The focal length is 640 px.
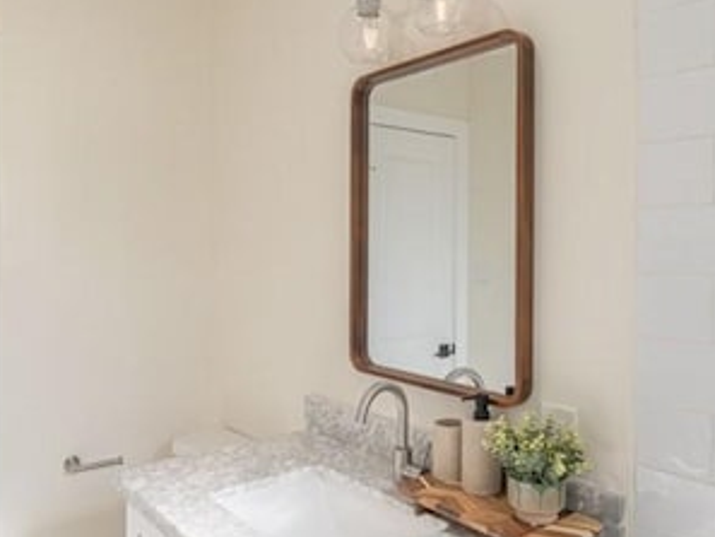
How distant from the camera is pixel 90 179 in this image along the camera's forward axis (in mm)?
2121

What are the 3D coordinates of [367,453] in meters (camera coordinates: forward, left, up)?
(1.58, -0.03, -0.45)

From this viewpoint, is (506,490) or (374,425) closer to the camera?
(506,490)

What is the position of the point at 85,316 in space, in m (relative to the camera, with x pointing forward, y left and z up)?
(2.12, 0.89, -0.16)

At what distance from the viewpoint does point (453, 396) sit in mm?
1394

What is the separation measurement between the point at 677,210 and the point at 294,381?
1.22 m

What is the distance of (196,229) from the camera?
2.33 m

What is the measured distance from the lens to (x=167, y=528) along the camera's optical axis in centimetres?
124

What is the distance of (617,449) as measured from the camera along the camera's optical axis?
1.11 metres

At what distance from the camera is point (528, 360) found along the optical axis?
1.23 meters

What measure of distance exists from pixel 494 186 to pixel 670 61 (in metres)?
0.39

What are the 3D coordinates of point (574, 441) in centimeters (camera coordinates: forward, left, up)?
(110, -37, -30)

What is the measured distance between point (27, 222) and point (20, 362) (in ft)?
1.42

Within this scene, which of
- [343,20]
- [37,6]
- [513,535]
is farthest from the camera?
[37,6]

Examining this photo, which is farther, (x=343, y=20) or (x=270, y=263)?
(x=270, y=263)

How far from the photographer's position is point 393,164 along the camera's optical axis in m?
1.54

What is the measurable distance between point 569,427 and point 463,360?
0.28 m

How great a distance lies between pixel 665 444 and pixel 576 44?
2.34 feet

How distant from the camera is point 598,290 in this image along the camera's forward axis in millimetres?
1139

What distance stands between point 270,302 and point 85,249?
0.64m

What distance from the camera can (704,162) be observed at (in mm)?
985

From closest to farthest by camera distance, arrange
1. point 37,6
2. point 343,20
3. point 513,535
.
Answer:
point 513,535 < point 343,20 < point 37,6

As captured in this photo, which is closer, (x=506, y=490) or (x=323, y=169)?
(x=506, y=490)
